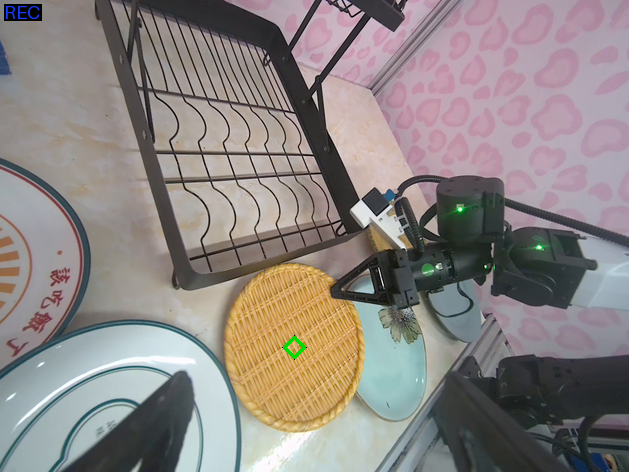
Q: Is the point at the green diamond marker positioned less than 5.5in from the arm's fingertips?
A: No
